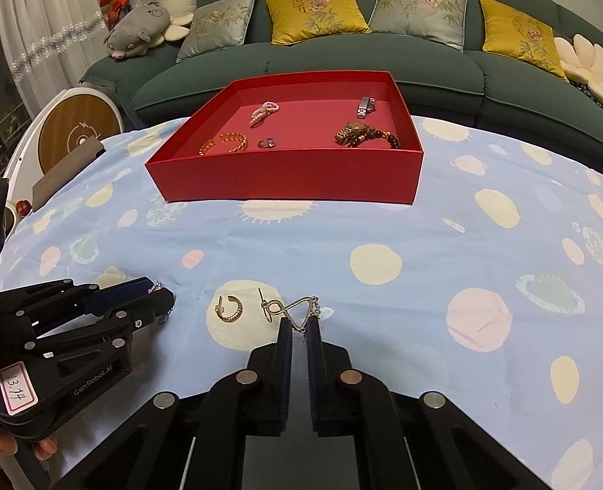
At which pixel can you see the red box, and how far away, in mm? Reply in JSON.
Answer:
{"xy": [298, 180], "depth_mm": 209}

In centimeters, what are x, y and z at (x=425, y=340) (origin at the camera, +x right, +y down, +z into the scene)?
(7.1, 5.4, 13.7)

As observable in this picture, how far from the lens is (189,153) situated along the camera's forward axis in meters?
0.283

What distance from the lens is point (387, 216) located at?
20.1 cm

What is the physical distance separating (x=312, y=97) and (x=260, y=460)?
426mm

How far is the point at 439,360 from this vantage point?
128mm

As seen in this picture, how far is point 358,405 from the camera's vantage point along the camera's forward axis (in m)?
0.064

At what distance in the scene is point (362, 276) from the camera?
171mm

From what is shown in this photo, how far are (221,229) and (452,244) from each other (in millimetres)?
182

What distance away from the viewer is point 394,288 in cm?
16.1

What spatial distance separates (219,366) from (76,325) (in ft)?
0.510

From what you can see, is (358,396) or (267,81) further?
(267,81)

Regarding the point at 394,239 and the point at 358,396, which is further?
the point at 394,239

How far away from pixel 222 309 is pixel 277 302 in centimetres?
3.7

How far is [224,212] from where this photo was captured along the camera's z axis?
229 millimetres

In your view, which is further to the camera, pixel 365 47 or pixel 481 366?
pixel 365 47

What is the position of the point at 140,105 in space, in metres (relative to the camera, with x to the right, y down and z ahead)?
(-0.732, -0.647, 0.955)

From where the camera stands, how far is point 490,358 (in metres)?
0.120
